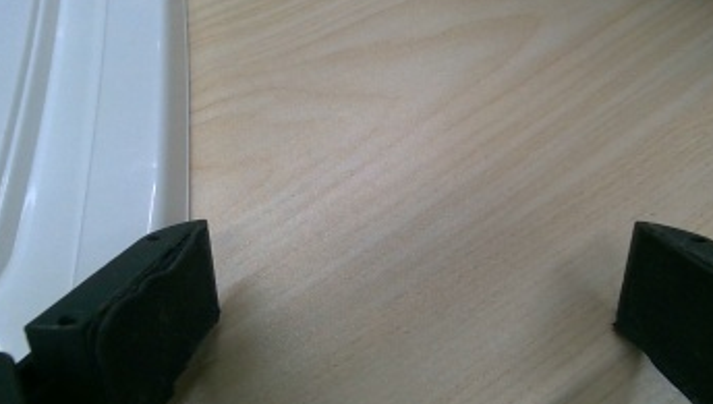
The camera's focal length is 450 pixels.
Guess how far the spot at pixel 647,195 is from the lens. (Unit: meters) Roughly is fine.
0.11 m
So how far away from us is the white lid at pixel 52,135 in this picture, in meters? Roughly is fine.
0.13 m
Would you say the spot at pixel 139,139 lies more than 0.06 m from where the camera is? (Y/N)
Y
is the spot at pixel 216,328 more distant from the lens than the spot at pixel 633,257
(Y/N)
Y
From the viewpoint of this shot, is the spot at pixel 81,293 under 0.1 m away? (Y/N)
Y
what depth is the spot at pixel 36,253 at
(Unit: meters) Roughly is fine.
0.11 m
From this vantage point, how far off is the spot at pixel 119,117, in meters? Roughly is fine.
0.13 m
